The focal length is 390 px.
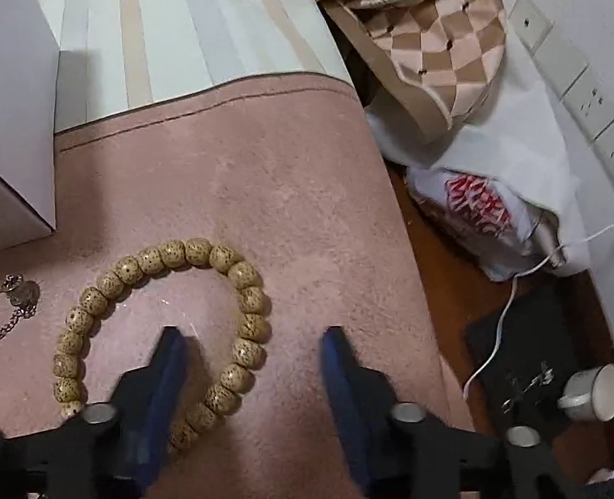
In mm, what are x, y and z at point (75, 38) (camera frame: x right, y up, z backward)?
(-127, 120, -170)

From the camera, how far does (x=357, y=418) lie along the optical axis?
83 millimetres

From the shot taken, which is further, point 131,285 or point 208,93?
point 208,93

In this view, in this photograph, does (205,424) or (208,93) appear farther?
(208,93)

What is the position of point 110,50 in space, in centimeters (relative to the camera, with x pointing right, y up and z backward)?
(-9.9, 10.4, -16.8)

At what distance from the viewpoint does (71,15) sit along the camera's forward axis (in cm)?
17.7

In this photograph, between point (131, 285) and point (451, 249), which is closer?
point (131, 285)

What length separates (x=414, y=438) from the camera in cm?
7.2

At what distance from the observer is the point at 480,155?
1.665ft

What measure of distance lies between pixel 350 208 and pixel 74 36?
18.1 centimetres

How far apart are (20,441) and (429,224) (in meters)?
0.65

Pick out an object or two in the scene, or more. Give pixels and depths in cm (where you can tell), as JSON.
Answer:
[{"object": "pink cloth", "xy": [268, 199], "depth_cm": 14.7}, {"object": "tan beaded bracelet", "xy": [153, 260]}, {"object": "cup", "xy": [593, 392]}, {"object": "wall socket strip", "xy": [598, 109]}]

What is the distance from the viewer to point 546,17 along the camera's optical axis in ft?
1.56

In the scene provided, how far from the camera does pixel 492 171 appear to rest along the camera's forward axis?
48.5 centimetres

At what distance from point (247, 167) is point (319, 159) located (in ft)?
0.10

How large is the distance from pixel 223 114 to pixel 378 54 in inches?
16.47

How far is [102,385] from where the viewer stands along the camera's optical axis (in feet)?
0.38

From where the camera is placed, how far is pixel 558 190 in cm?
44.8
